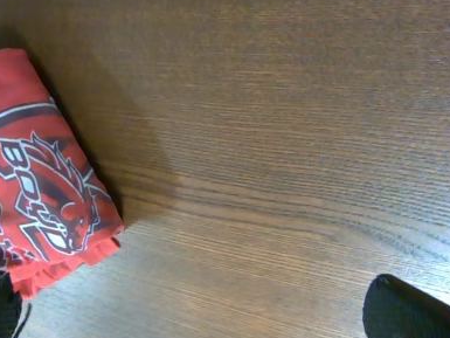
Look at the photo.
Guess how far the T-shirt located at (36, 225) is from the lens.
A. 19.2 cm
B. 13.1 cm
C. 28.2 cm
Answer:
C. 28.2 cm
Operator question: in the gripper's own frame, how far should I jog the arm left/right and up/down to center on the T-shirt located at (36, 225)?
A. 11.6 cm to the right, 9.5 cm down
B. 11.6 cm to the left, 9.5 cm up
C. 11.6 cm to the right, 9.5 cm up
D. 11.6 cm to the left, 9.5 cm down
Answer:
D. 11.6 cm to the left, 9.5 cm down
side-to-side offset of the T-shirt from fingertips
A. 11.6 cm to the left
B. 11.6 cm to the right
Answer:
A. 11.6 cm to the left
